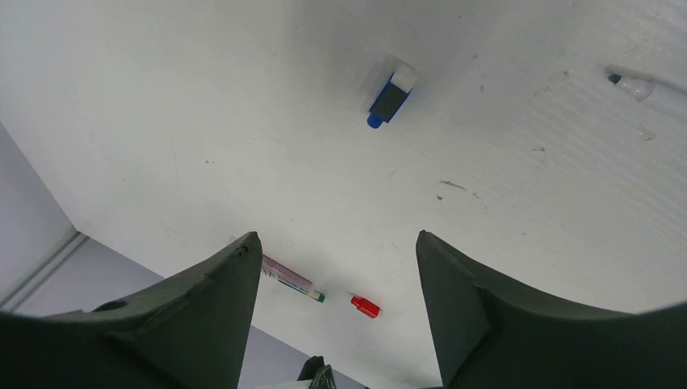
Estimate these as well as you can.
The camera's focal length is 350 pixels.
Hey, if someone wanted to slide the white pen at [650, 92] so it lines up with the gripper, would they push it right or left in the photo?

left

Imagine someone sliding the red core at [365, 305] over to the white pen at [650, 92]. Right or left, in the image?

right

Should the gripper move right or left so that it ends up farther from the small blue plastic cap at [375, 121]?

left

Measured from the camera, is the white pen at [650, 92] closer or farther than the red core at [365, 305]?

closer

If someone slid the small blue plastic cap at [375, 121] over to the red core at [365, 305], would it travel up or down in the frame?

down

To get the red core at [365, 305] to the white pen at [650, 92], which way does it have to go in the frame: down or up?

up

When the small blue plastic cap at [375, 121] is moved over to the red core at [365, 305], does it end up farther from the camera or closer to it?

farther

